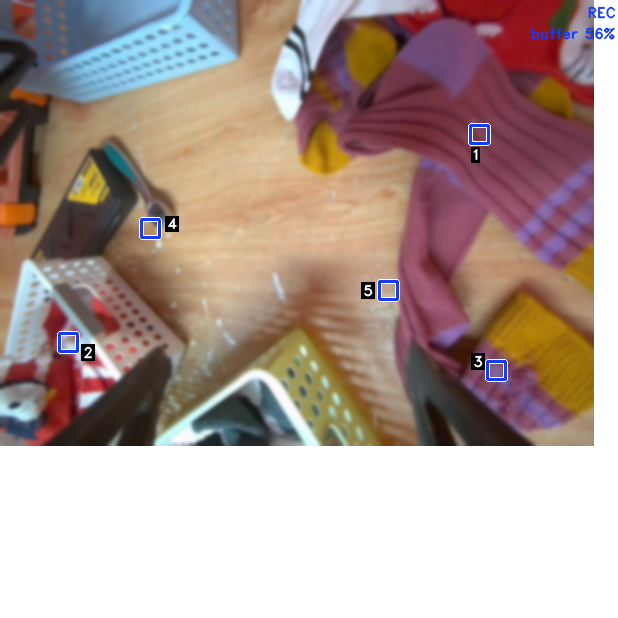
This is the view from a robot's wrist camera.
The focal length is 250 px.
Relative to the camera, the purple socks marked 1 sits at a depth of 15.5 centimetres.
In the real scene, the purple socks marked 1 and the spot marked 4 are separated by 35.0 centimetres, point to point.
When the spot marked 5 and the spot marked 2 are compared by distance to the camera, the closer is the spot marked 5.
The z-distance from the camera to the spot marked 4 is 32.0 centimetres.
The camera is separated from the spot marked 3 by 17.8 centimetres.
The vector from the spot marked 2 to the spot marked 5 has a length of 39.0 centimetres.
